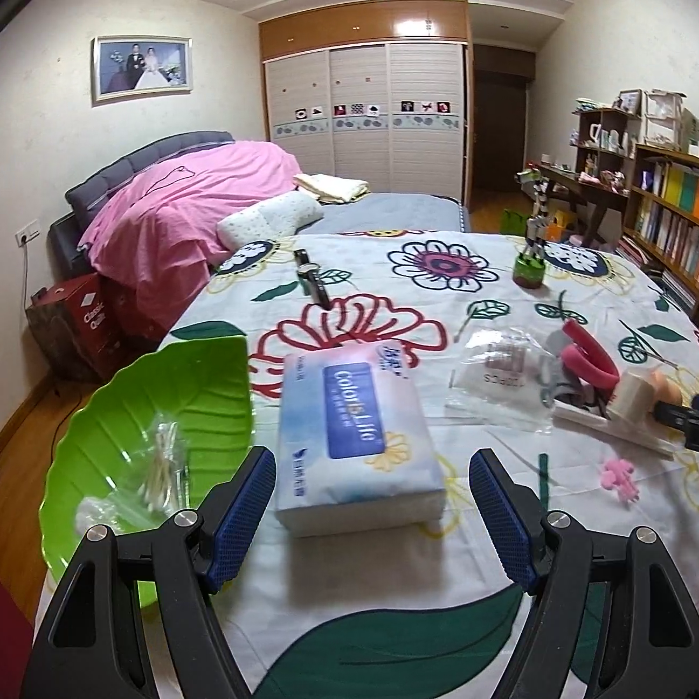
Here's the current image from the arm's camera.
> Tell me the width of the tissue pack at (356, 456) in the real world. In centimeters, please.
roughly 8.6cm
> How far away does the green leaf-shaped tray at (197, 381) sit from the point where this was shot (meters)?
roughly 0.268m
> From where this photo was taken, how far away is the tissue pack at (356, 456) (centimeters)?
roughly 17.0cm
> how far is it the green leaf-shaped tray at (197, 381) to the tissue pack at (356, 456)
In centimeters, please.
roughly 18.0cm
